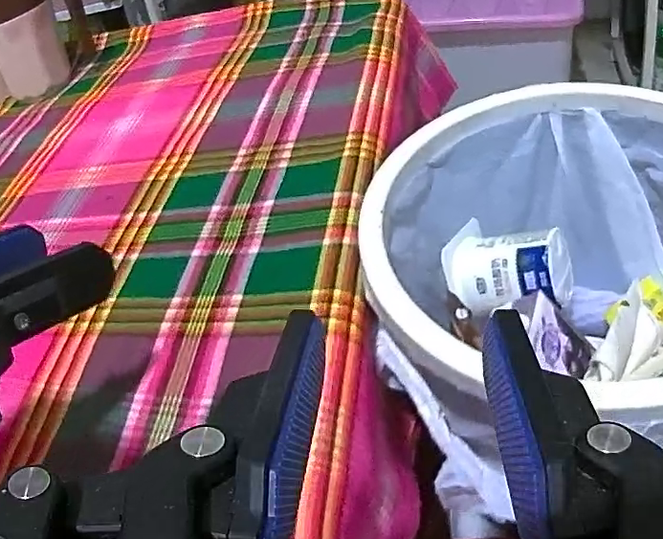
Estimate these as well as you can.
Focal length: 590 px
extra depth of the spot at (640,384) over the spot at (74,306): 1.5 inches
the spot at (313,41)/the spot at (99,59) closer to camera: the spot at (313,41)
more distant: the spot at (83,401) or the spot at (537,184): the spot at (537,184)
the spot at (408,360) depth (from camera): 10.7 inches
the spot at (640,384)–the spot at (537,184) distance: 8.2 inches
